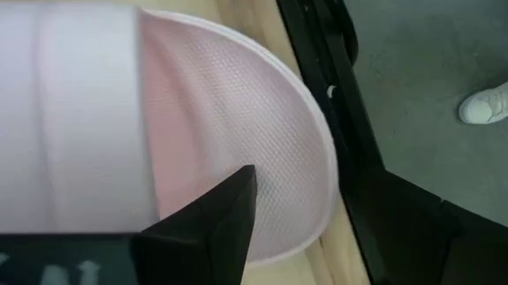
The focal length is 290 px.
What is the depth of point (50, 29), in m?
0.08
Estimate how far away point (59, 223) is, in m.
0.08
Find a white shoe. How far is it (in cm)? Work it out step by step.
Pixel: (496, 103)
Edges: (494, 88), (506, 116)
Size in the image = √((506 - 494)² + (116 - 88)²) = 30 px
True size ≈ 8.6 cm
Distance = focal length · true size / size in the image = 290 · 8.6 / 30 = 83.1 cm
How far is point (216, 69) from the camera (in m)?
0.10
